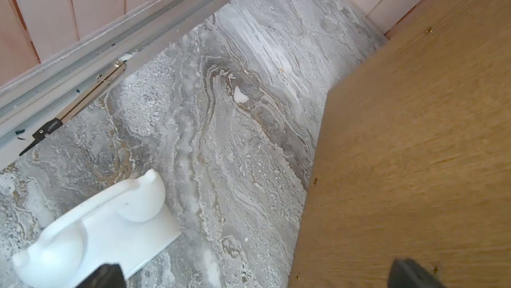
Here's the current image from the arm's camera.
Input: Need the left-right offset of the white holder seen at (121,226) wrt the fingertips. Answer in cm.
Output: 8.2 cm to the left
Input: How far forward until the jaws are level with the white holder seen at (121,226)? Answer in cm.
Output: approximately 6.2 cm
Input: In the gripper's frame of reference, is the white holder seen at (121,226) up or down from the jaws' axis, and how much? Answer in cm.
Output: 4.9 cm down
